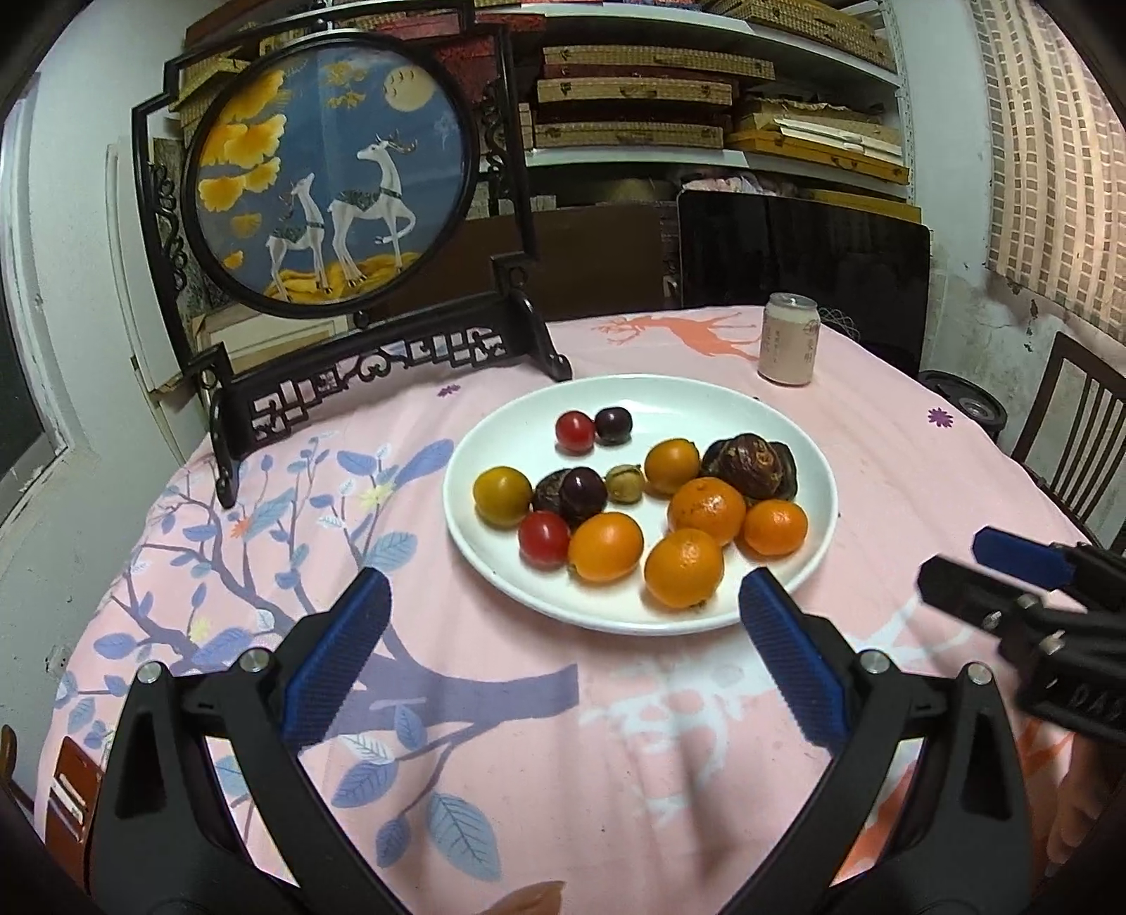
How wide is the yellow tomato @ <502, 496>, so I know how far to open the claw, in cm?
Approx. 3.6 cm
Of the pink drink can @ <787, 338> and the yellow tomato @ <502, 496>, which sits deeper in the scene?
The pink drink can
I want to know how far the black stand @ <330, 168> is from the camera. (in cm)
Approx. 30.2 cm
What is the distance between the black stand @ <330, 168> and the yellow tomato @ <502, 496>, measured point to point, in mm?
Approx. 349 mm
